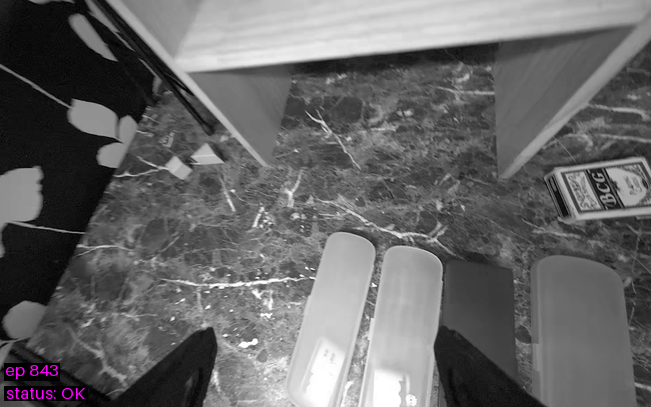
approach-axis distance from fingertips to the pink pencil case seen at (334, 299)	16.8 cm.
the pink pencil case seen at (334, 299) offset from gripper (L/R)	Right: 1.5 cm.
